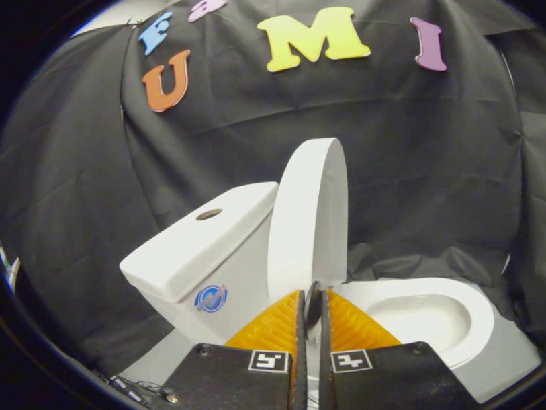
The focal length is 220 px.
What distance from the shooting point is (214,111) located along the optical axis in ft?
2.920

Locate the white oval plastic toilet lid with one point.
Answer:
(309, 217)

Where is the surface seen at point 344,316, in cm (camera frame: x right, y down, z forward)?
(3.6, 7.1, 9.9)

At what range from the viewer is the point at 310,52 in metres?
0.625

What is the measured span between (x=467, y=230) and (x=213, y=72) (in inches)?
59.01

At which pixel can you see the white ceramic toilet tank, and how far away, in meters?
(201, 251), 0.263 meters

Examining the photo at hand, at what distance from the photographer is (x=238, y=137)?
0.926 metres

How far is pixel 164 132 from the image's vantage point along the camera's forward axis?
38.90 inches

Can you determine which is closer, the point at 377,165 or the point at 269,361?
the point at 269,361

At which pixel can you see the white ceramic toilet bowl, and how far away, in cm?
(437,312), 36.7 cm

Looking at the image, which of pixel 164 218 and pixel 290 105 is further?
pixel 164 218

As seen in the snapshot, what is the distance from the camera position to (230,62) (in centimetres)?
74.8

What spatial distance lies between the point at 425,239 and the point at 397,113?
0.709 m

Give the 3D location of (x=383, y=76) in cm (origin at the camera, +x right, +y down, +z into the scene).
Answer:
(38.5, -57.0, 60.2)

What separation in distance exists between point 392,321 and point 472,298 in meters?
0.224

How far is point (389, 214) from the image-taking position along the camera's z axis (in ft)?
2.926

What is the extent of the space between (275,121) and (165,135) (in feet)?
1.990

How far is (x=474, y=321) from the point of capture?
0.248 meters

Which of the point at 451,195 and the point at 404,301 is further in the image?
the point at 451,195

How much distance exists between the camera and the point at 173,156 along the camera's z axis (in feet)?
3.343
